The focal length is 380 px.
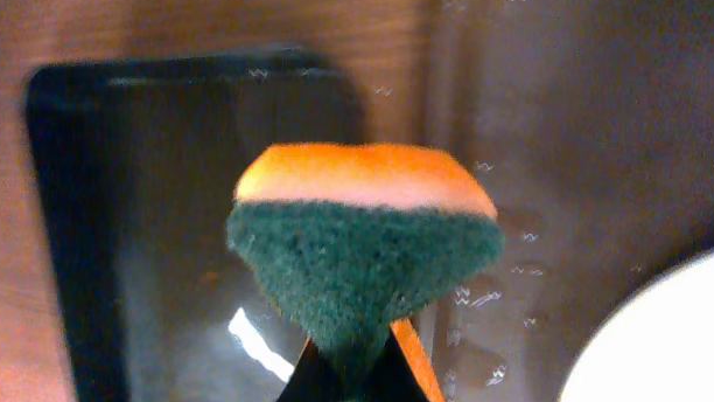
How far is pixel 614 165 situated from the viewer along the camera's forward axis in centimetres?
14.6

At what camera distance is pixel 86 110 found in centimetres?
22.4

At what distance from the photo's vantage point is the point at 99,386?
24.7 centimetres

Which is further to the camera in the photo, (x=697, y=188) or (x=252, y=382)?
(x=252, y=382)

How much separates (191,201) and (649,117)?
22.2cm

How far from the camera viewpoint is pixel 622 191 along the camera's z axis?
0.146 meters

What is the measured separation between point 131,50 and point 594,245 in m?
0.259

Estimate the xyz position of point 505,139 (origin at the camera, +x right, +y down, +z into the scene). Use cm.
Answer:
(6.2, -2.5, 15.7)

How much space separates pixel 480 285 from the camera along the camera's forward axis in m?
0.173

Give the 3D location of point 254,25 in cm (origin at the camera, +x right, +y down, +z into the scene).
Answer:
(-5.1, -8.7, 18.7)

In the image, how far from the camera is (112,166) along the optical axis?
235 mm

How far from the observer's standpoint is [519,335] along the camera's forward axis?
17.1 centimetres

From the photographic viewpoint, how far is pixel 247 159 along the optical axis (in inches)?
7.91

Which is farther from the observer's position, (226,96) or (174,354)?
(174,354)

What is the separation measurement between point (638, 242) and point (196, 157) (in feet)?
0.708

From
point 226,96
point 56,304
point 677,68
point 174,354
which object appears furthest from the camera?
point 174,354
